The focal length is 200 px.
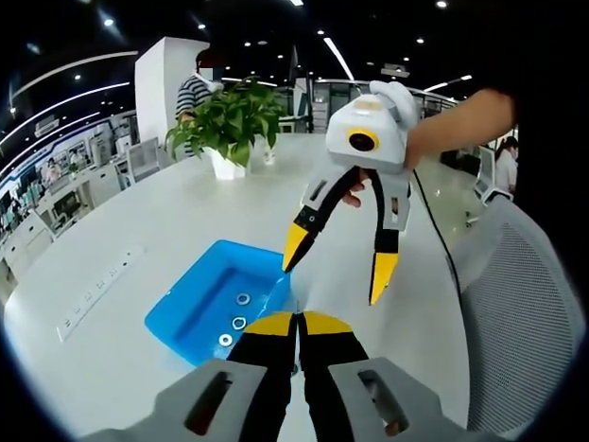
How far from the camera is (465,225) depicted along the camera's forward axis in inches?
68.30

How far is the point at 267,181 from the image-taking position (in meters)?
0.629

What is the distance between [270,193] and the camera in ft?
1.788

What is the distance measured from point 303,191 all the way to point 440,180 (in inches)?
148.29

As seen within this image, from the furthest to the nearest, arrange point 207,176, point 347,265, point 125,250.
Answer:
point 207,176, point 125,250, point 347,265

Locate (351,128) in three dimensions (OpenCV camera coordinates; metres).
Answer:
(0.046, -0.075, 0.145)

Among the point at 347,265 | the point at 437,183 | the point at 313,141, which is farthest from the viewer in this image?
the point at 437,183

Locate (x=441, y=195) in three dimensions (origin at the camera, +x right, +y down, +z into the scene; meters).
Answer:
(2.252, -0.398, 2.464)

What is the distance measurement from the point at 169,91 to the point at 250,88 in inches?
108.52

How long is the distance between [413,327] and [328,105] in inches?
249.04

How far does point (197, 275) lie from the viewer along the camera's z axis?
235 millimetres

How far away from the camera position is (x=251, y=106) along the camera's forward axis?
52.4 cm

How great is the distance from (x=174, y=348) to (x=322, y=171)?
0.244m

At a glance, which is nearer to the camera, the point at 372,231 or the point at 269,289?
the point at 269,289

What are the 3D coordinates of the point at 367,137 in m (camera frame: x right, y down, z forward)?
(0.058, -0.067, 0.144)

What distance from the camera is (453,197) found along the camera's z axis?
95.04 inches

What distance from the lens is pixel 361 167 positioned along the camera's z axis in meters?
0.200

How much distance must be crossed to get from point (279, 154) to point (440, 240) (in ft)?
2.642

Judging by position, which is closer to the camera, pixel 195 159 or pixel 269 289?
pixel 269 289

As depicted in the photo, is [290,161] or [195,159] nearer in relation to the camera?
[290,161]

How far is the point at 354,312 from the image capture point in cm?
22.8

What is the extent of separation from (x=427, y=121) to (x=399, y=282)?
0.235 m

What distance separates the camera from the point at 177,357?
0.543 ft
